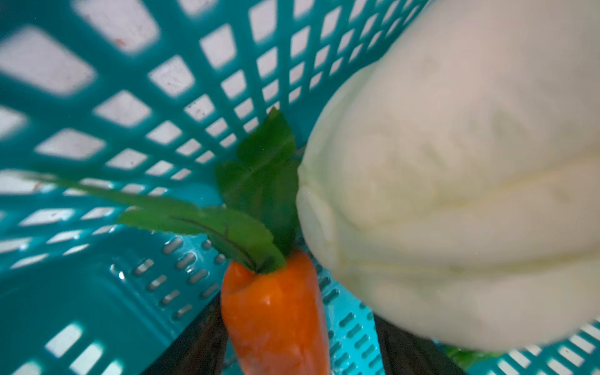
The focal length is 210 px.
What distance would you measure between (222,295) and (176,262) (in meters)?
0.03

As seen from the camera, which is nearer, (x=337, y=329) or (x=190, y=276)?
(x=190, y=276)

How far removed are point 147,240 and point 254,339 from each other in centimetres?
6.3

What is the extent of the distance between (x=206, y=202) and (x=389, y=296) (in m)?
0.08

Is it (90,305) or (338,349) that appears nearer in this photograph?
(90,305)

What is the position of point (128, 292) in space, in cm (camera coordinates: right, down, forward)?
(-7.9, 4.6, 9.5)

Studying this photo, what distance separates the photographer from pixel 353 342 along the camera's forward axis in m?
0.13

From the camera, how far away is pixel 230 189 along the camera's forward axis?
0.314ft

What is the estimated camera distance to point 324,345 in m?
0.09

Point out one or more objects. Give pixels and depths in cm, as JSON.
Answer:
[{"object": "carrot", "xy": [272, 324], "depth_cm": 7.7}, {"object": "basket", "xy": [81, 292], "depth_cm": 8.5}]

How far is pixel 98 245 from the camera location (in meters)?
0.09

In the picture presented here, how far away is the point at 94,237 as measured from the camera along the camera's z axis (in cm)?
8.7

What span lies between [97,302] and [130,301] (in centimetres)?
1.1

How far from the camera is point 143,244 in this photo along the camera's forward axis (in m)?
0.10

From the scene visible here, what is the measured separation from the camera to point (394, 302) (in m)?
0.07

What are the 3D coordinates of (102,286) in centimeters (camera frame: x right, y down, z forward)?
(-8.7, 4.2, 9.1)

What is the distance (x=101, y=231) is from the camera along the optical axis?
8.6 centimetres
